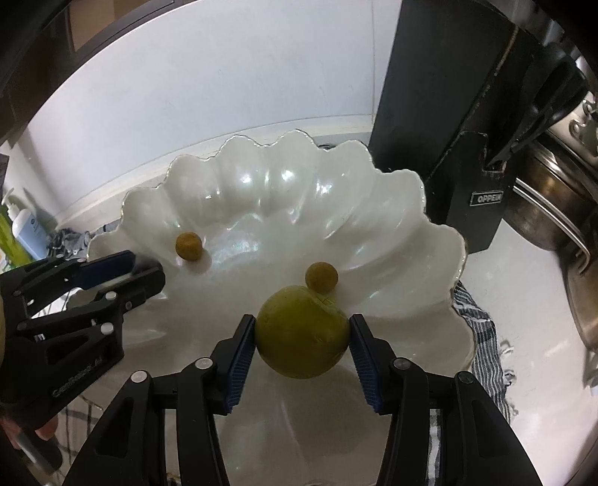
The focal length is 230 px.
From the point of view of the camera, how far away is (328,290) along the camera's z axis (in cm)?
16.1

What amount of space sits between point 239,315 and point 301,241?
8.1 centimetres

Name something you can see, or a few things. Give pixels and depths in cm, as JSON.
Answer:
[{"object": "green fruit", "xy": [302, 331], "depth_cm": 9.9}]

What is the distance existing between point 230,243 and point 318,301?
0.129 m

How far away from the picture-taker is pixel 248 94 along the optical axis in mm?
210

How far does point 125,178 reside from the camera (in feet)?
0.808

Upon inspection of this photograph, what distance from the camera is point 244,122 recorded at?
0.783 feet

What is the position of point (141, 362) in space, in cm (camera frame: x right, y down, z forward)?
(-12.4, 8.1, 13.2)

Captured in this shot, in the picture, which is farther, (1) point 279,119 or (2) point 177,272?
(1) point 279,119

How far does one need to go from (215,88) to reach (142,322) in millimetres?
251

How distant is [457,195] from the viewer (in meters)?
0.131

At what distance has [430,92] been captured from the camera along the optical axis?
0.107m

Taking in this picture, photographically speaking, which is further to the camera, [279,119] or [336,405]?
[279,119]

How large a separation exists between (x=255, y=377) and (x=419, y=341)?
106mm

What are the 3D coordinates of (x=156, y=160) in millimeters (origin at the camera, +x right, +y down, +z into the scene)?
(-197, -131, 246)

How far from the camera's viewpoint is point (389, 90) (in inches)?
6.22

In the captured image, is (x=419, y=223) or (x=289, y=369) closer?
(x=289, y=369)

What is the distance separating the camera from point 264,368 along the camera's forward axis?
14.2 centimetres
